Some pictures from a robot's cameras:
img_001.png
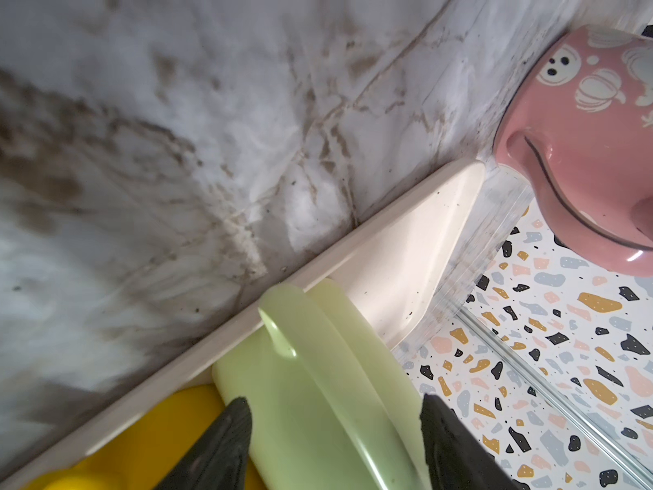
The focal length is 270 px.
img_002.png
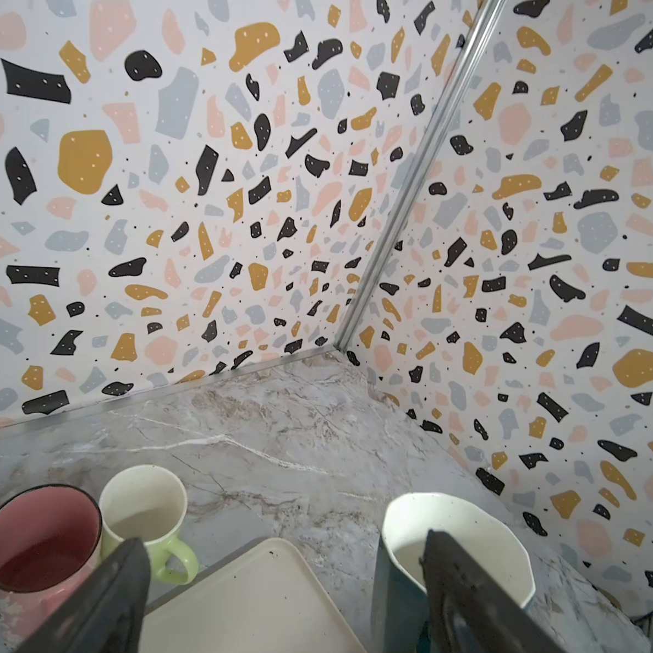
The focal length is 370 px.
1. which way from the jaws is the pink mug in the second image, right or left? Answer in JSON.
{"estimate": "left"}
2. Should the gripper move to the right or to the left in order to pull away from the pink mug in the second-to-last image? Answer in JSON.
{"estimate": "left"}
